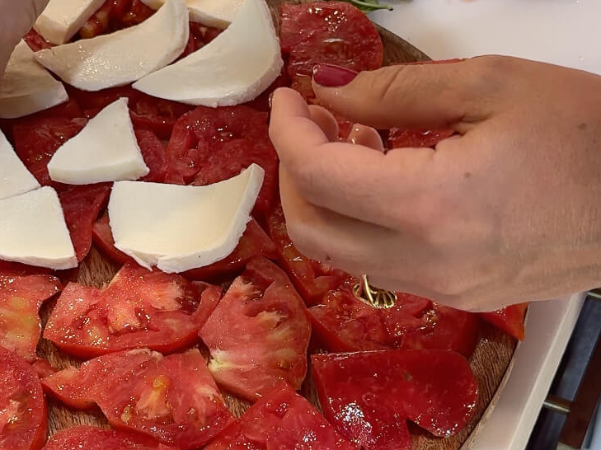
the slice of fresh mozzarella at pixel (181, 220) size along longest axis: 2.5 inches.
